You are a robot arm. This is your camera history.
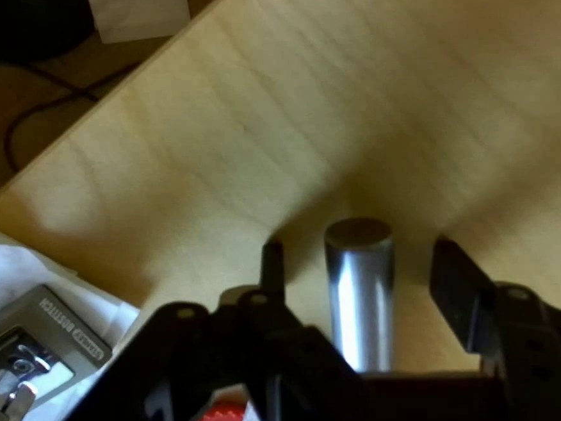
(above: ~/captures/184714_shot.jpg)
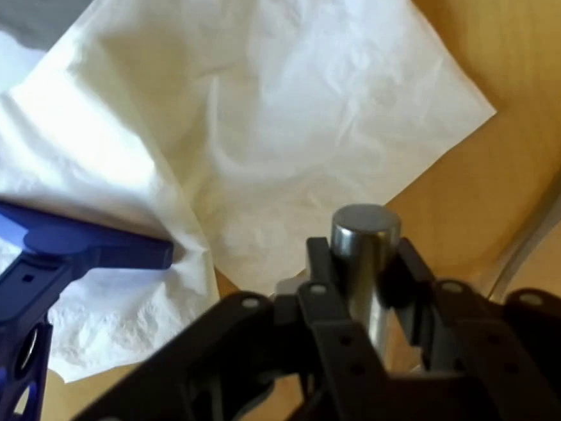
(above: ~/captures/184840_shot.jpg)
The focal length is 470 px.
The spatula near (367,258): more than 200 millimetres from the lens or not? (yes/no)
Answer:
no
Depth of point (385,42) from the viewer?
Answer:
210 millimetres
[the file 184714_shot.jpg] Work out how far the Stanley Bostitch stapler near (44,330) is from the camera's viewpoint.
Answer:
164 millimetres
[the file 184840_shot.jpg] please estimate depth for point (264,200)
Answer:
247 millimetres
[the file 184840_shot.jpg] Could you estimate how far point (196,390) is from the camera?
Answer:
92 millimetres
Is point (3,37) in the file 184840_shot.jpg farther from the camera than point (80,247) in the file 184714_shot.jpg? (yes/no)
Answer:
yes
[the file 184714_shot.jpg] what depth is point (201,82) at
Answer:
142 millimetres
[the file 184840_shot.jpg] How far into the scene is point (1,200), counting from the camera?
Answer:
247 millimetres
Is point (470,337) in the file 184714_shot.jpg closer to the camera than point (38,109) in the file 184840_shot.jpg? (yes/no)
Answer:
yes
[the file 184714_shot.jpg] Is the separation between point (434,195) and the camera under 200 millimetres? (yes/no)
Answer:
yes
